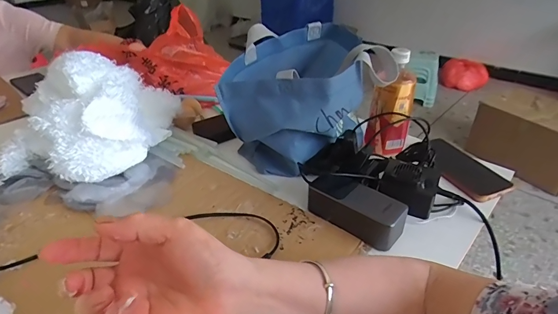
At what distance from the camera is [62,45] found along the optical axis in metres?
0.97

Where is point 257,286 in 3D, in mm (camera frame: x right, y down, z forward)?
(-16, 95, 257)

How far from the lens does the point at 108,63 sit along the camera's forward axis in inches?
26.01

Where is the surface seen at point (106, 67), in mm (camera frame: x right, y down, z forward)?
(-321, -167, 652)

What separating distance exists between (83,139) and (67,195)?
0.09 meters

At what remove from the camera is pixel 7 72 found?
106.9 centimetres

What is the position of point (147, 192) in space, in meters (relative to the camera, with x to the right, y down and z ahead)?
(-0.211, 0.057, 0.563)

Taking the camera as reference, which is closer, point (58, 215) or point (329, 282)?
point (329, 282)

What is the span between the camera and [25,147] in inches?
23.66

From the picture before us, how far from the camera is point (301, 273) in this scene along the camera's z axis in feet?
0.92

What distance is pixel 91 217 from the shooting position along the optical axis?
516 millimetres

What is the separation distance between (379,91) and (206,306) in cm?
47.5

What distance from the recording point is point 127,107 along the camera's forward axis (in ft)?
1.99

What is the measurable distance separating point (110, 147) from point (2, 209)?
18.3 centimetres

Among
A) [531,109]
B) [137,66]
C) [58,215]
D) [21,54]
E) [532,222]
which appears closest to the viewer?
[58,215]

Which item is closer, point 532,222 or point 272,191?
point 272,191

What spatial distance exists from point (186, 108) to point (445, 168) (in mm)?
549

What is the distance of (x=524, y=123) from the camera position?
5.976 ft

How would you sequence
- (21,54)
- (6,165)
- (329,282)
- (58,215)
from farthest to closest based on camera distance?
(21,54)
(6,165)
(58,215)
(329,282)

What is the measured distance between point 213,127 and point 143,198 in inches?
9.34

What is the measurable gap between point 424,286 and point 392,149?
1.168 ft

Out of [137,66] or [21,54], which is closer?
[137,66]

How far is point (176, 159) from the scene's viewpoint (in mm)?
624
